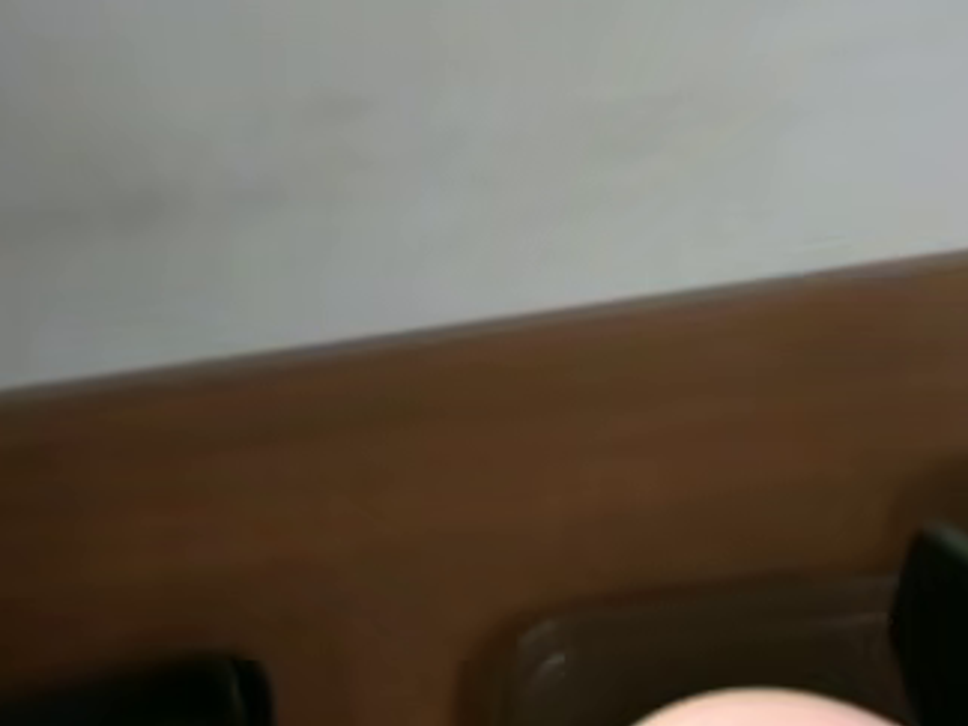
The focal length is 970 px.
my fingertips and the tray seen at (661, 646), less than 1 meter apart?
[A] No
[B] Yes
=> B
